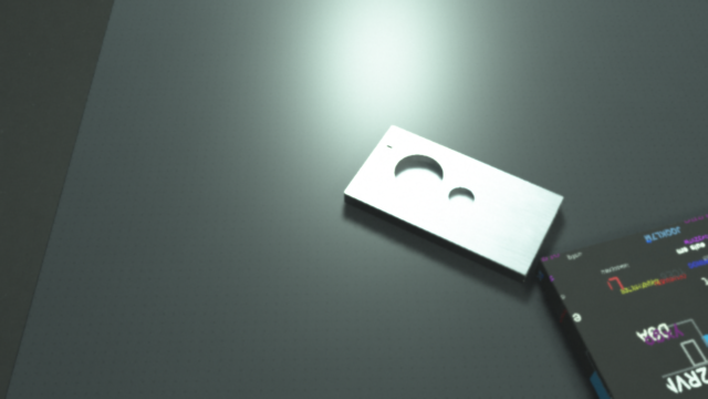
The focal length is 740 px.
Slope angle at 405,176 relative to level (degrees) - 0 degrees
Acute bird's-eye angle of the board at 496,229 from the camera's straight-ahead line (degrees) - 61 degrees
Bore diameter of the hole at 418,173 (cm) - 5.1 cm
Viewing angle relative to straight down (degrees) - 37 degrees
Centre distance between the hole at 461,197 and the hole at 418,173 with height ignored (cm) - 5.0 cm
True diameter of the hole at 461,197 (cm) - 2.7 cm
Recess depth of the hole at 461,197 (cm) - 0.6 cm
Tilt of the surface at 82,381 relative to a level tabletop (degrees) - 0 degrees
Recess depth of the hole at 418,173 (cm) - 1.1 cm
